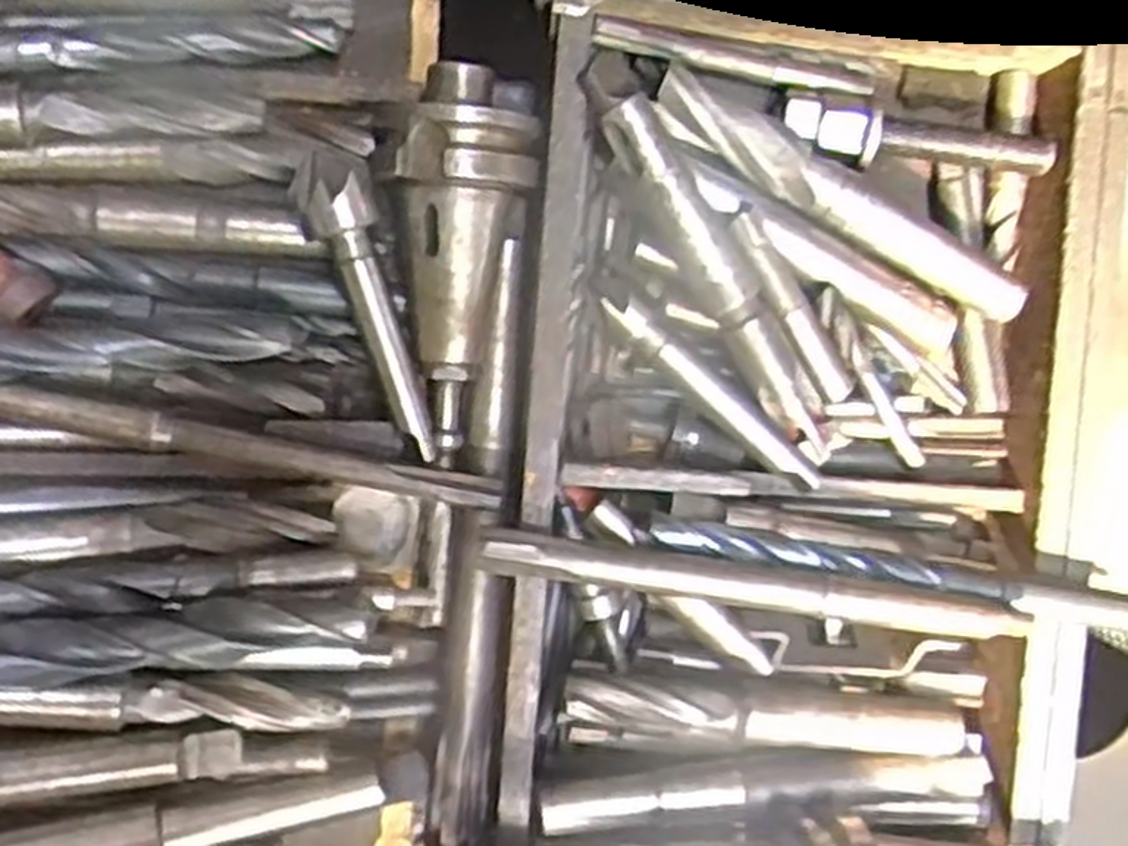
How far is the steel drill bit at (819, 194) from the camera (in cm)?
44.8
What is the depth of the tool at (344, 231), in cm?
42.4
